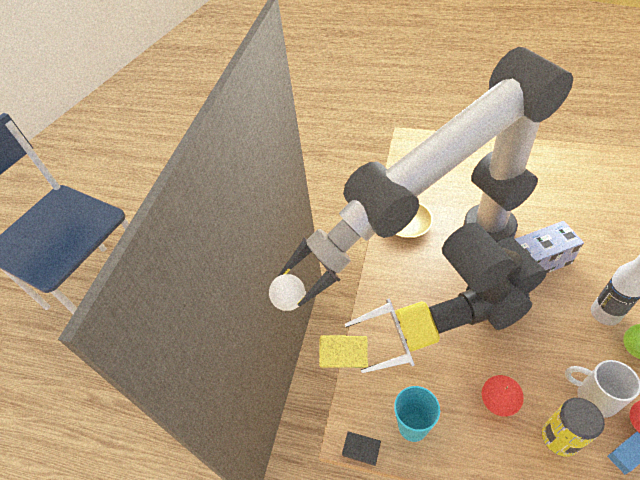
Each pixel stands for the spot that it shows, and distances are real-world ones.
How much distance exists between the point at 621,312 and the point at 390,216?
21.14 inches

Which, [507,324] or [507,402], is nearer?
[507,402]

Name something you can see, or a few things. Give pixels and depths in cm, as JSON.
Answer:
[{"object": "cup", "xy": [416, 412], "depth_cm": 90.9}, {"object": "sponge", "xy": [343, 352], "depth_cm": 86.7}]

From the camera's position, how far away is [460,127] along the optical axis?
81.1cm

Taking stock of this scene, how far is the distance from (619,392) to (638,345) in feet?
0.322

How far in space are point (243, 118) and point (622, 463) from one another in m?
1.011

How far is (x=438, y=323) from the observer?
2.891 feet

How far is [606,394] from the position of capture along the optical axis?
0.822 meters

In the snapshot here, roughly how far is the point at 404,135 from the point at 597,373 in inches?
31.93

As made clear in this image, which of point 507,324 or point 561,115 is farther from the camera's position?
point 561,115

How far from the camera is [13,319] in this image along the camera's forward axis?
2248 millimetres

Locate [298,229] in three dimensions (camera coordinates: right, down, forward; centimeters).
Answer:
(-7.8, -3.8, 172.2)

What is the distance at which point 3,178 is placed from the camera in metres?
2.885

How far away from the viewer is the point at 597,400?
0.851 metres

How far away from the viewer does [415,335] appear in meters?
0.879

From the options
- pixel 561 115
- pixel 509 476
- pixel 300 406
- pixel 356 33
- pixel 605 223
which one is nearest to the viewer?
pixel 509 476

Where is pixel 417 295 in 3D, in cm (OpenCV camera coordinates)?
(22.1, 12.6, 107.7)

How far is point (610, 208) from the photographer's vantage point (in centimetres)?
117.8
